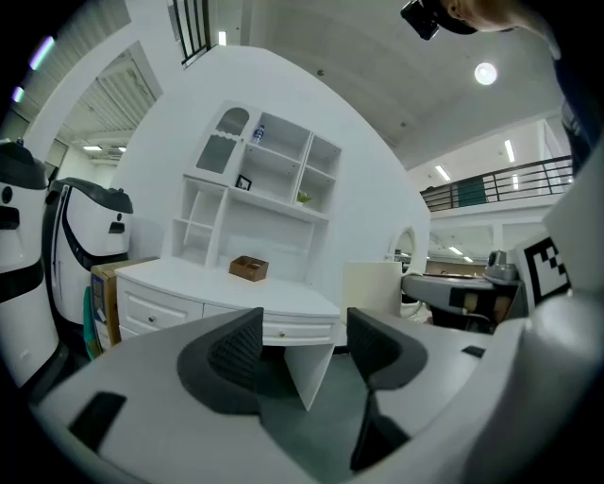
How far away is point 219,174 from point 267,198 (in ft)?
1.060

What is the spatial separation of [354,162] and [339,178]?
0.531 m

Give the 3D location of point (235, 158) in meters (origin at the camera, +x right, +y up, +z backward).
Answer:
(-0.408, 0.502, -0.746)

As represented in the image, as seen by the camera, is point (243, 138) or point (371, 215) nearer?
point (243, 138)

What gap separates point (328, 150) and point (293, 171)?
0.376 meters

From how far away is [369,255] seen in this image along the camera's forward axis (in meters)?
1.404

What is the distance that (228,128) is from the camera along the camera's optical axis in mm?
720

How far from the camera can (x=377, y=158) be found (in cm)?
146.9

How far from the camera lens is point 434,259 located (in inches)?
133.70

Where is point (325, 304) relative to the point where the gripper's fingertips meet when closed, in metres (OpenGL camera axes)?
(0.108, -0.281, -0.595)

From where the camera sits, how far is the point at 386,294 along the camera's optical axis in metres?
0.159

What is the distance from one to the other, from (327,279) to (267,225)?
27.40 inches

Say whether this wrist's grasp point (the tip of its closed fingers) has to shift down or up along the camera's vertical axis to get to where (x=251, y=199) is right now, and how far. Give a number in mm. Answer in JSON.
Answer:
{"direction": "up", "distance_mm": 337}

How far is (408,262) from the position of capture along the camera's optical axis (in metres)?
1.718

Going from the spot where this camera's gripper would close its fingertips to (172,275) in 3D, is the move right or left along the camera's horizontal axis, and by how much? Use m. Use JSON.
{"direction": "left", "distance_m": 0.572}

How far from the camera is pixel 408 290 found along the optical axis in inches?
5.79

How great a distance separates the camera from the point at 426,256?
185.1cm

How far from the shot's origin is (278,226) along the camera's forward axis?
113.6 cm

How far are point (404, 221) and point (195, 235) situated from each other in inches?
88.52

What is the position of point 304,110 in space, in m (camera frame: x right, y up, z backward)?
(0.015, 1.343, -1.157)

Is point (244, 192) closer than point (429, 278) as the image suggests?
No

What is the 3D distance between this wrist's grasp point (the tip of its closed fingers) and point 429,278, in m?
0.131

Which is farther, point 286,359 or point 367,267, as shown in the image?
point 286,359

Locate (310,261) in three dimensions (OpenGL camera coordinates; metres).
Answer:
(0.057, -0.164, -1.137)

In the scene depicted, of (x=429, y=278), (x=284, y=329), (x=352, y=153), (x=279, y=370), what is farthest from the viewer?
(x=352, y=153)

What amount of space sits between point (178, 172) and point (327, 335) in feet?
4.909

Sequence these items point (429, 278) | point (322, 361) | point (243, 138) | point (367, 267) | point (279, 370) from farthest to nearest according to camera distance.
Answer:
1. point (279, 370)
2. point (243, 138)
3. point (322, 361)
4. point (367, 267)
5. point (429, 278)
